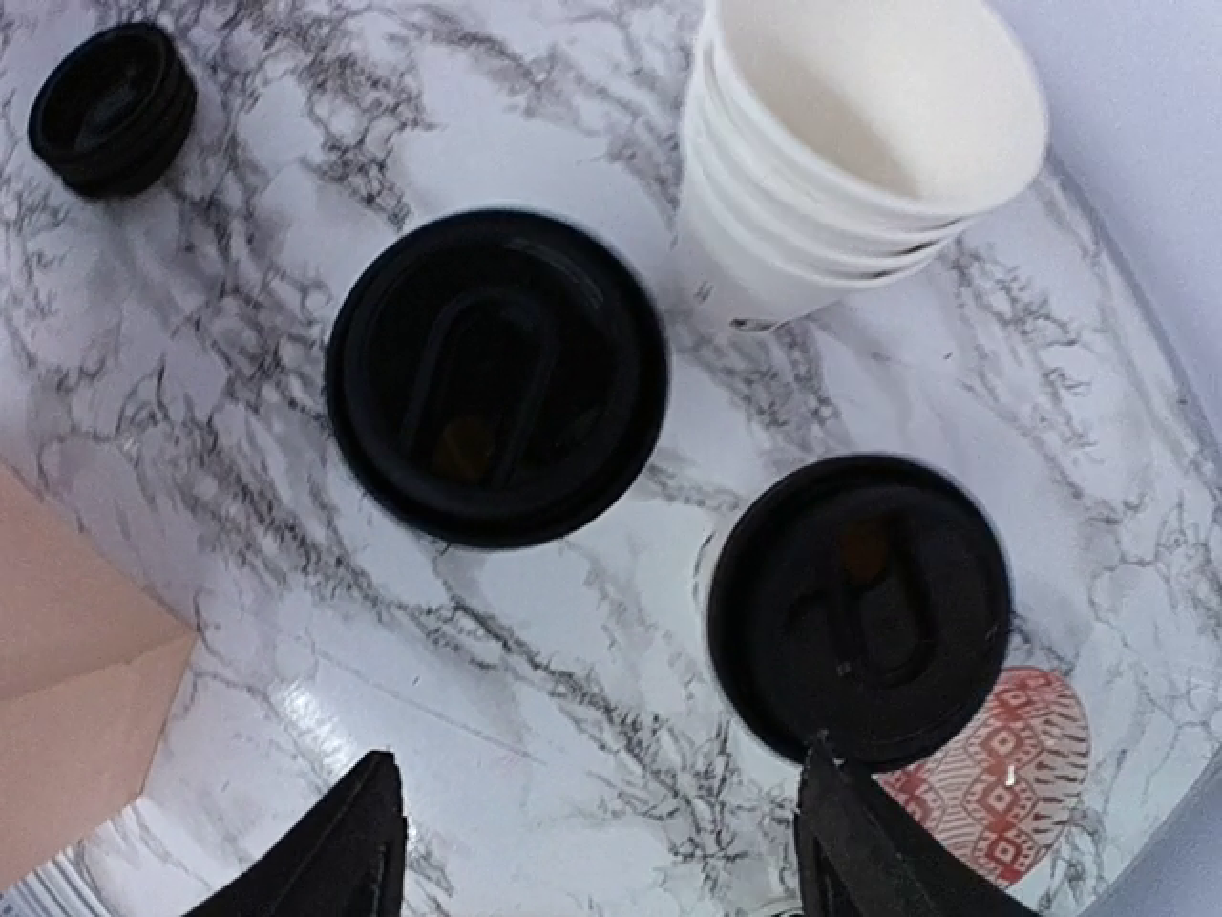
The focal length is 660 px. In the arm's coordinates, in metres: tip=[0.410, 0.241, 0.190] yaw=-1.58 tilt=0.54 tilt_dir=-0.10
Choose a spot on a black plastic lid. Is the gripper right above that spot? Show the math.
Black plastic lid: at (499, 348)
Spot straight below the gripper: (574, 615)
Gap right in the picture: about -0.020 m
Gap up in the picture: about 0.082 m
Picture right, in the arm's axes = (cos(yaw), sin(yaw)) = (cos(-1.58), sin(-1.58)) = (-0.009, -1.000)
Picture up, in the arm's axes = (-sin(yaw), cos(yaw)) = (1.000, -0.009)
Move = gap right * picture right + gap up * picture up = -0.020 * (-0.009, -1.000) + 0.082 * (1.000, -0.009) = (0.082, 0.019) m
New position = tip + move = (0.410, 0.241) + (0.082, 0.019) = (0.492, 0.260) m
Distance to move = sqrt(0.082^2 + 0.019^2) = 0.084 m
Lined up (within 0.02 m)? 0.084 >= 0.02, so no
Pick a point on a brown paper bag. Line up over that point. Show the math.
Brown paper bag: at (96, 654)
Spot straight below the gripper: (574, 615)
Gap right in the picture: about -0.184 m
Gap up in the picture: about -0.014 m
Picture right, in the arm's axes = (cos(yaw), sin(yaw)) = (cos(-1.58), sin(-1.58)) = (-0.009, -1.000)
Picture up, in the arm's axes = (-sin(yaw), cos(yaw)) = (1.000, -0.009)
Move = gap right * picture right + gap up * picture up = -0.184 * (-0.009, -1.000) + (-0.014) * (1.000, -0.009) = (-0.012, 0.184) m
New position = tip + move = (0.410, 0.241) + (-0.012, 0.184) = (0.398, 0.425) m
Distance to move = sqrt((-0.012)^2 + 0.184^2) = 0.184 m
Lined up before the move (within 0.02 m)? 0.184 >= 0.02, so no
